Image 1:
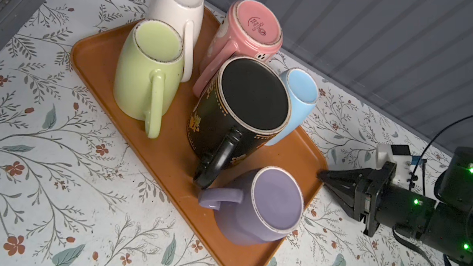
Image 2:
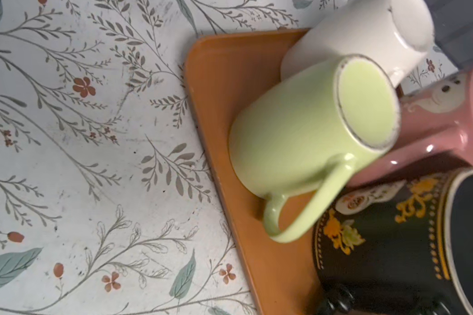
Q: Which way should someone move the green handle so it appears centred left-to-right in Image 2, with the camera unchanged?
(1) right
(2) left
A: 2
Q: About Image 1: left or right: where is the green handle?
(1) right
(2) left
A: 2
